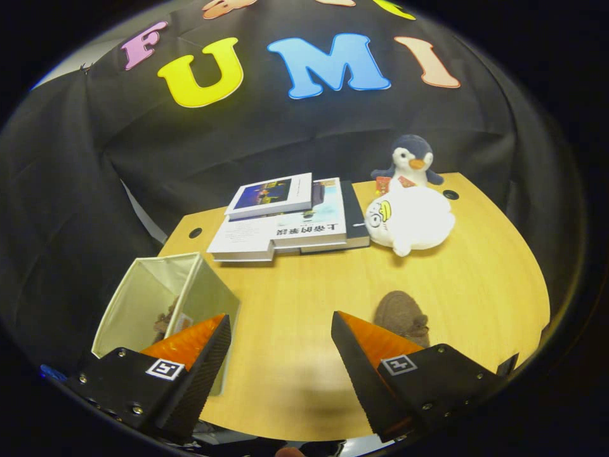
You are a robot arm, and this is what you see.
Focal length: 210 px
| greater camera distance (point (292, 264), point (332, 286)) | Point (292, 264) |
| point (207, 255) compared to point (222, 136), nearer | Point (207, 255) |
| closest to lens, point (247, 376) or point (185, 204) | Point (247, 376) |
| point (167, 96) range from camera | 0.490 m |
